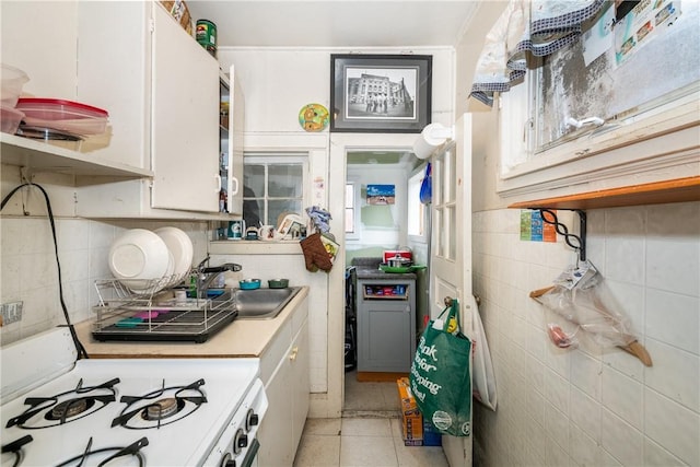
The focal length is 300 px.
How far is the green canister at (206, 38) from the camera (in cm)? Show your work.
Edges: (210, 20), (210, 53)
Actual size ≈ 18.7 cm
Size in pixels = 53 − 20 = 33 px
Depth = focal length × actual size ÷ size in pixels = 300 × 18.7 ÷ 33 = 170.0 cm
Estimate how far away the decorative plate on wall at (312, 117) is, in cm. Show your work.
Edges: (298, 117), (329, 117)
Actual size ≈ 22.1 cm
Size in pixels = 329 − 298 = 31 px
Depth = focal length × actual size ÷ size in pixels = 300 × 22.1 ÷ 31 = 213.9 cm
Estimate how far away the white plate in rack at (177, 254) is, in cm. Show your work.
Edges: (165, 226), (179, 283)
Actual size ≈ 27.0 cm
Size in pixels = √((179 − 165)² + (283 − 226)²) = 59 px
Depth = focal length × actual size ÷ size in pixels = 300 × 27.0 ÷ 59 = 137.3 cm
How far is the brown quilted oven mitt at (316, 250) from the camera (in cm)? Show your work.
Edges: (315, 232), (325, 272)
Actual size ≈ 27.3 cm
Size in pixels = √((325 − 315)² + (272 − 232)²) = 41 px
Depth = focal length × actual size ÷ size in pixels = 300 × 27.3 ÷ 41 = 199.8 cm
